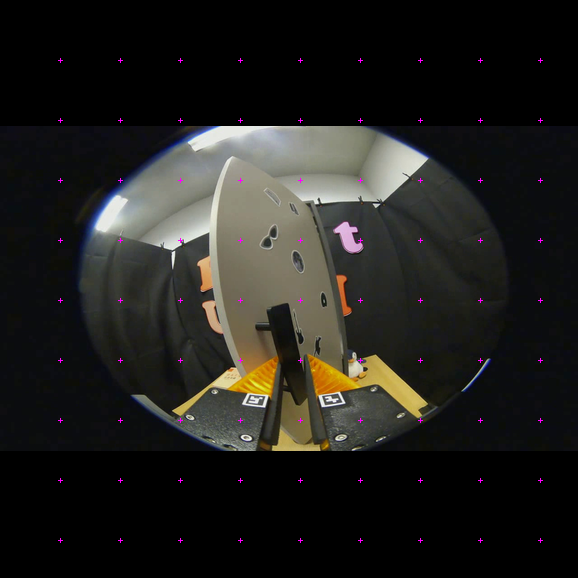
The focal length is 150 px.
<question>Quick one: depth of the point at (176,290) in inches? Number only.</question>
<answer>37.4</answer>
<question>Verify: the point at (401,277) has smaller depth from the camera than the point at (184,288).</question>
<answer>Yes</answer>
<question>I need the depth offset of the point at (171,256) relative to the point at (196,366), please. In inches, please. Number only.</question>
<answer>5.3</answer>
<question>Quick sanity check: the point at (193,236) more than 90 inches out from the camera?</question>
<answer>No</answer>
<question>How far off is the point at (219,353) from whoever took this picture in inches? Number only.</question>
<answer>36.3</answer>
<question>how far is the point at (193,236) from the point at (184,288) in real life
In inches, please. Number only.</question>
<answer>20.7</answer>
